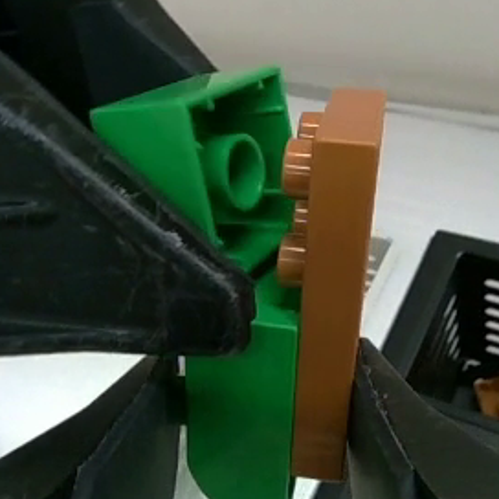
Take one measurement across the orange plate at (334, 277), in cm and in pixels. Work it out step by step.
Real size ≈ 6.8 cm
Edges: (300, 476), (339, 91)
Size in the image = √((339 - 300)² + (476 - 91)²) = 387 px
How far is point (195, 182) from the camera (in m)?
0.110
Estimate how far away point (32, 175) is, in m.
0.109
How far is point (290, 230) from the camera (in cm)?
12.0
